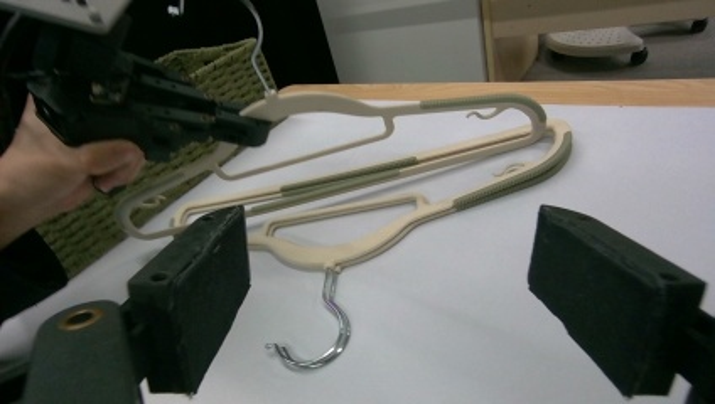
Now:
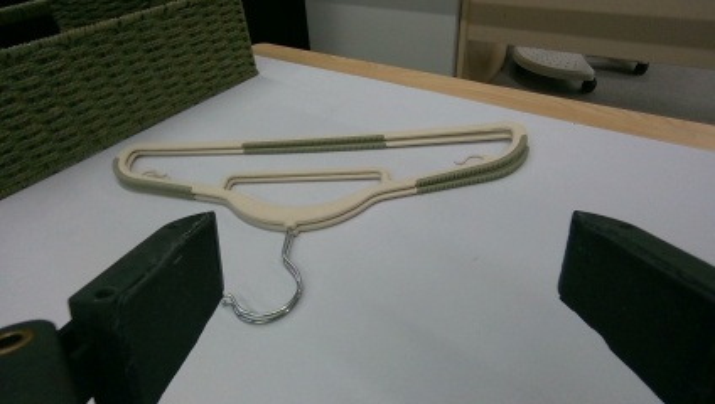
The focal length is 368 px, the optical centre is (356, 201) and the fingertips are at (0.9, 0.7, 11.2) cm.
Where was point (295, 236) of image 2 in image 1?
[338, 273]
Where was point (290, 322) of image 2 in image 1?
[338, 367]
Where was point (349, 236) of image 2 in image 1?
[390, 268]
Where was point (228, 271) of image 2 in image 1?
[274, 320]
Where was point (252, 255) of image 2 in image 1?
[295, 301]
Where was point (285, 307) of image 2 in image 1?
[332, 349]
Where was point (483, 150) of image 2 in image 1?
[523, 156]
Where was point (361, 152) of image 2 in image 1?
[395, 178]
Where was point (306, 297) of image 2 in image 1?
[351, 338]
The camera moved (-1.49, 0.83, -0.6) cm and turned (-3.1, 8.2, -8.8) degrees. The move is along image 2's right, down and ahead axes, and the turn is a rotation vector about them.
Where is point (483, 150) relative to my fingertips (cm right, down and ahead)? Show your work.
Match in image 1: (523, 156)
Lens distortion: small, but the parallax is too slight for a reliable depth
Estimated depth ≈ 35.0 cm
Right of the camera = (x - centre x) × depth / focal length = (483 - 356) × 35.0 / 368 = 12.1 cm
Down from the camera = (y - centre y) × depth / focal length = (150 - 201) × 35.0 / 368 = -4.9 cm
Offset = (right, down, depth) - fingertips = (12.1, -4.9, 35.0) - (0.9, 0.7, 11.2) = (11.2, -5.6, 23.8) cm
If I closed now, would that point be between the fingertips? no
